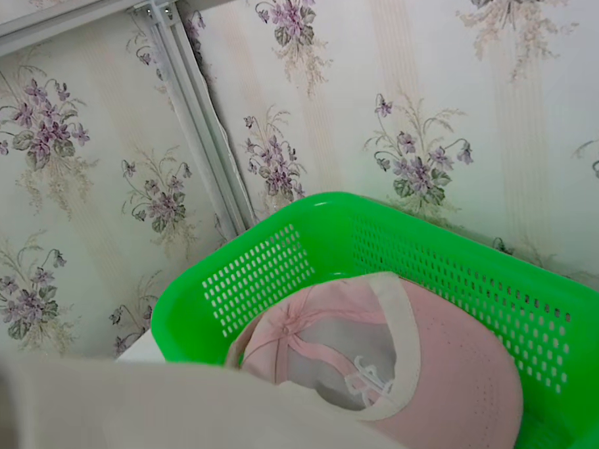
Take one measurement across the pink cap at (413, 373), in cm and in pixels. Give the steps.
True size ≈ 23.2 cm
Edge pixels: (280, 302), (518, 429)
Apparent size = √((518 − 280)² + (429 − 302)²) = 270 px
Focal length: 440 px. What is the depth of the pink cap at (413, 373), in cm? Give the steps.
Distance = focal length × true size / apparent size = 440 × 23.2 / 270 = 37.8 cm
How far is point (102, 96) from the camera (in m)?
0.606
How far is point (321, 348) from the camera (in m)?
0.433
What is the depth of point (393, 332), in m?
0.420
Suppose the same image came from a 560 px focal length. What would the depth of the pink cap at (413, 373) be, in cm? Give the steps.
Distance = focal length × true size / apparent size = 560 × 23.2 / 270 = 48.1 cm
